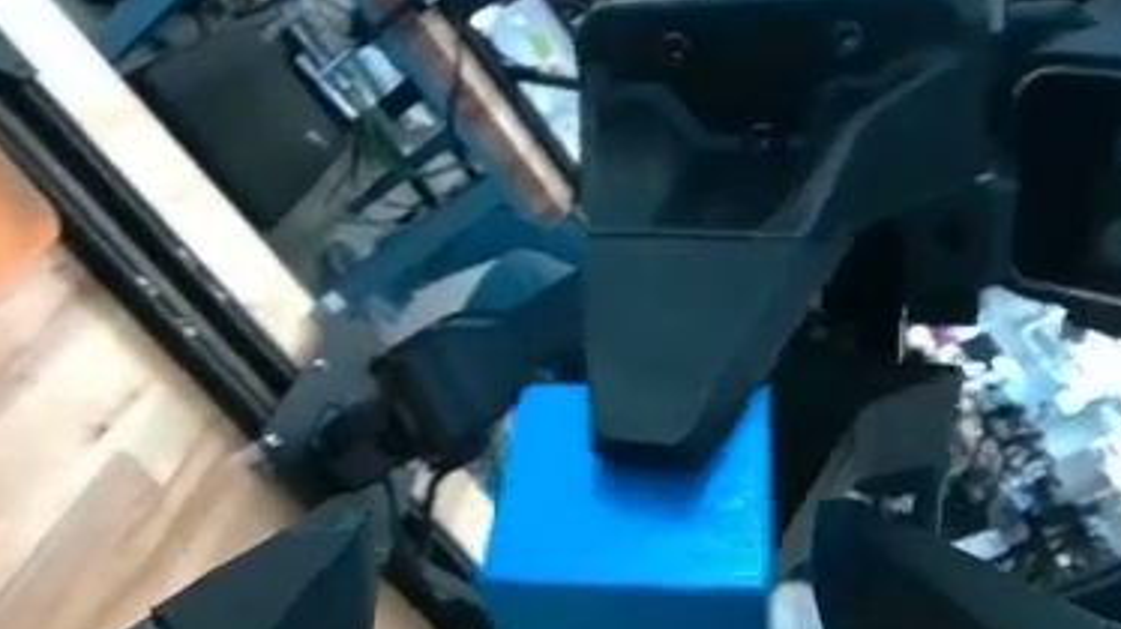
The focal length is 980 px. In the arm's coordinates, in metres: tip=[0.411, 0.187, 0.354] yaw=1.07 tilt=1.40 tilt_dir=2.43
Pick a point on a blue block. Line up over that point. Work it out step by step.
Blue block: at (630, 549)
Where the gripper would land: (614, 546)
Gap right in the picture ≈ -0.002 m
Gap up in the picture ≈ -0.003 m
Picture right, in the arm's axes = (cos(yaw), sin(yaw)) = (cos(1.07), sin(1.07)) = (0.480, 0.877)
Picture up, in the arm's axes = (-sin(yaw), cos(yaw)) = (-0.877, 0.480)
Move = gap right · picture right + gap up · picture up = -0.002 · (0.480, 0.877) + (-0.003) · (-0.877, 0.480) = (0.002, -0.003) m
Target = tip + move = (0.411, 0.187) + (0.002, -0.003) = (0.413, 0.184) m
Length of the move = √(0.002² + (-0.003)²) = 0.004 m
Already lined up (within 0.02 m)? 0.004 < 0.02, so yes
